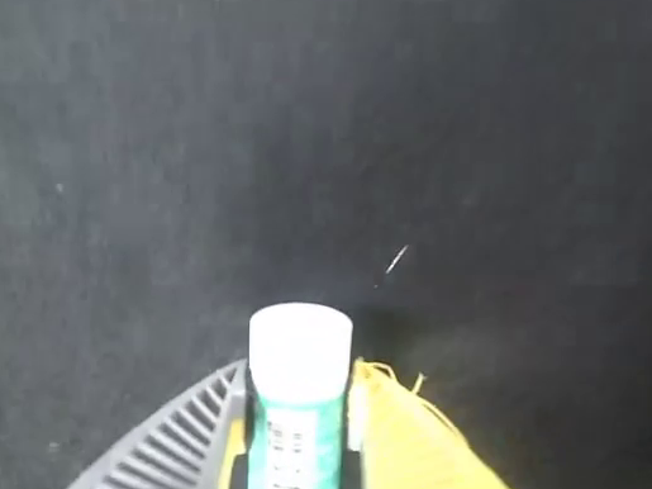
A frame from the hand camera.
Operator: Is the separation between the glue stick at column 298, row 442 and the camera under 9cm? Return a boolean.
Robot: false
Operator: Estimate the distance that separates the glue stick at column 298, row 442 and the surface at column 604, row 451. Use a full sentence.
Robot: The real-world distance between the glue stick at column 298, row 442 and the surface at column 604, row 451 is approximately 9.5cm.
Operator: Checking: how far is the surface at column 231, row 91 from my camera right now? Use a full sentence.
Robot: Measured from the camera, the surface at column 231, row 91 is 13.9cm away.
